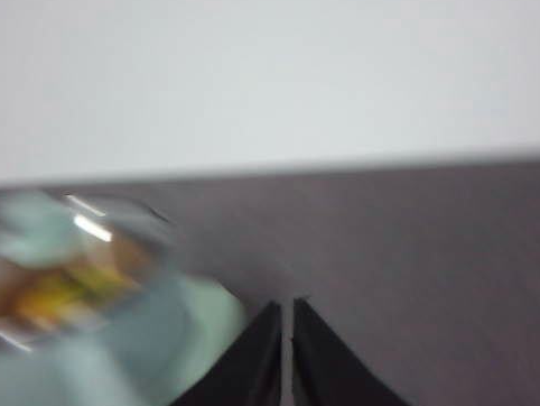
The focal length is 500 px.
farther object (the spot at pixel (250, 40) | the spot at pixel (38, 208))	spot at pixel (250, 40)
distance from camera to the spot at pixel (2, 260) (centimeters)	38
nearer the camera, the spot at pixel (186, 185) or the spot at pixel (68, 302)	spot at pixel (68, 302)
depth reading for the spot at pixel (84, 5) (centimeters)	74
